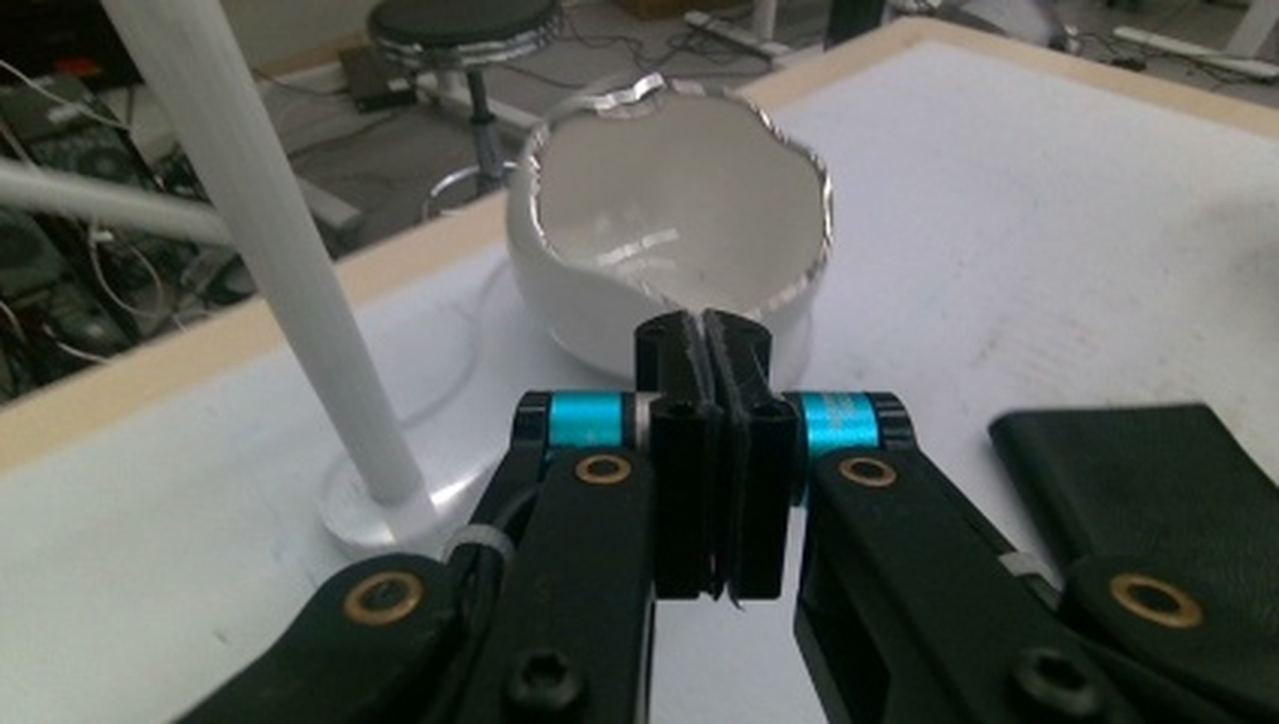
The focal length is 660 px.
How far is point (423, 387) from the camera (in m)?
0.294
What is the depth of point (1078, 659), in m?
0.048
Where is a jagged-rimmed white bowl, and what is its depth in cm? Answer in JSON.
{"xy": [674, 212], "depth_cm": 32.1}
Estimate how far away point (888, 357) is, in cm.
32.0
